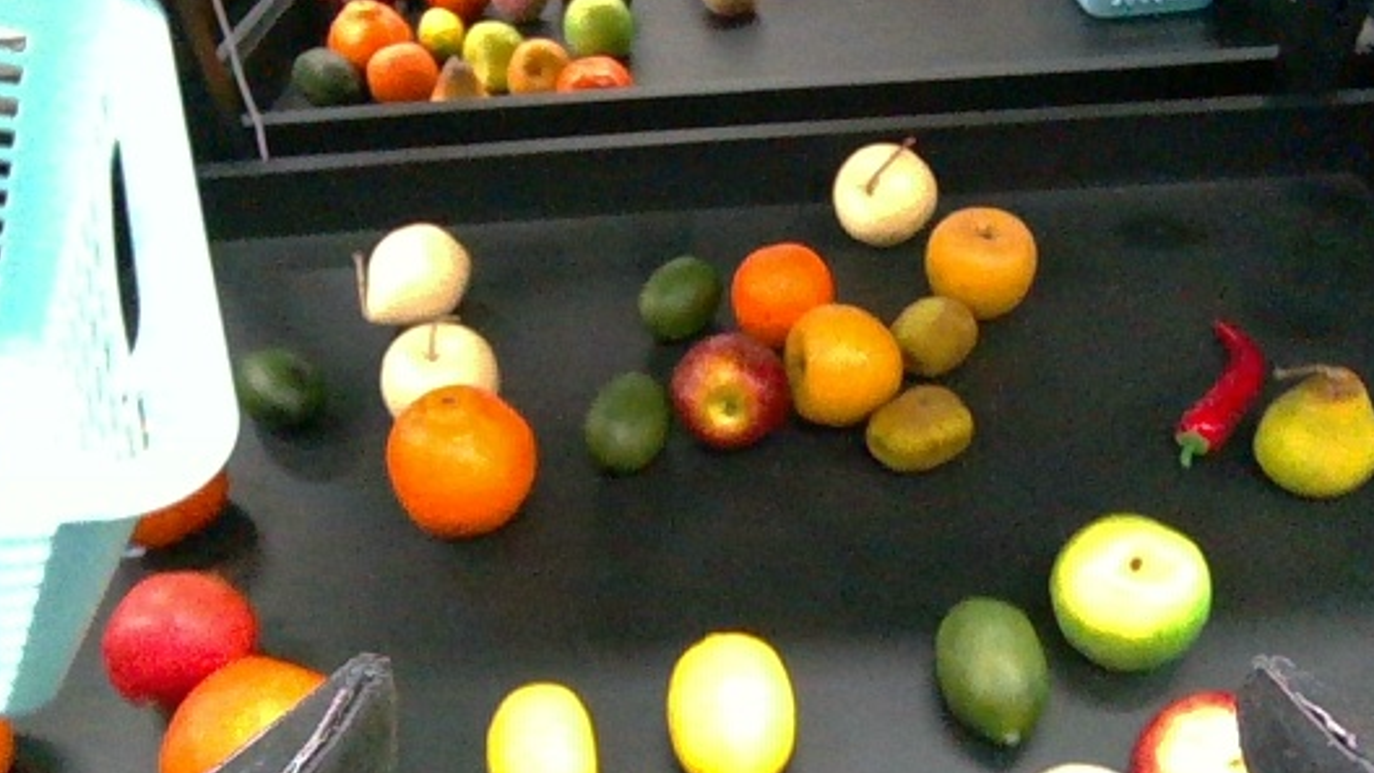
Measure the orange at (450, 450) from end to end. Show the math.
True size ≈ 9.7 cm
Edges: (407, 407), (513, 514)
Size in the image = √((513 - 407)² + (514 - 407)²) = 151 px
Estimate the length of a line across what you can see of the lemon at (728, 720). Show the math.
True size ≈ 6.6 cm
Edges: (670, 720), (794, 720)
Size in the image = 794 - 670 = 124 px
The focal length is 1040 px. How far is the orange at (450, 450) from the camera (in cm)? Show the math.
Depth = focal length × true size / size in the image = 1040 × 9.7 / 151 = 66.8 cm
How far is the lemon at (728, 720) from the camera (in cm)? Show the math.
Depth = focal length × true size / size in the image = 1040 × 6.6 / 124 = 55.4 cm
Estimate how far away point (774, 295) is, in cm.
79.8
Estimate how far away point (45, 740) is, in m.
0.602
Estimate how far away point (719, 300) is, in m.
0.858
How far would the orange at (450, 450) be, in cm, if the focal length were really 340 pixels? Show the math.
Depth = focal length × true size / size in the image = 340 × 9.7 / 151 = 21.8 cm
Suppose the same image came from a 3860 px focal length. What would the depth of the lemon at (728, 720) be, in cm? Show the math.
Depth = focal length × true size / size in the image = 3860 × 6.6 / 124 = 205.5 cm
